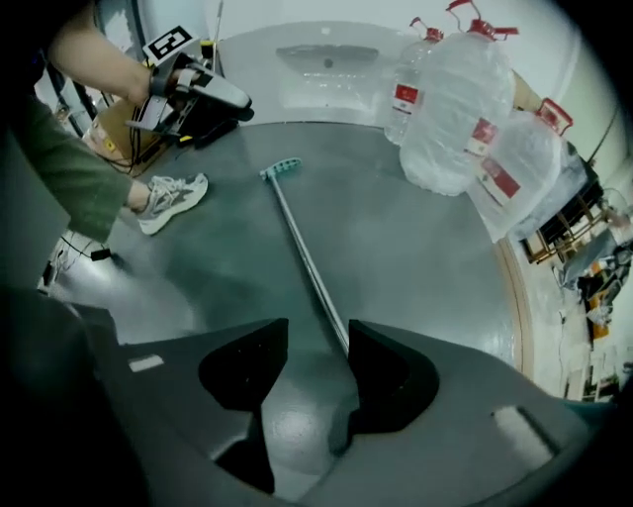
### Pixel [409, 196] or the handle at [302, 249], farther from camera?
pixel [409, 196]

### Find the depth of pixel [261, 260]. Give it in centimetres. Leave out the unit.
27.6

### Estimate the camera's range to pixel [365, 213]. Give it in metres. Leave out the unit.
0.330

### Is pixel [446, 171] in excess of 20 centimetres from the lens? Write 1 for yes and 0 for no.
1

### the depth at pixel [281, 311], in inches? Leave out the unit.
9.0

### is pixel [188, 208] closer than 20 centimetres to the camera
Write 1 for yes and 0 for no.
0

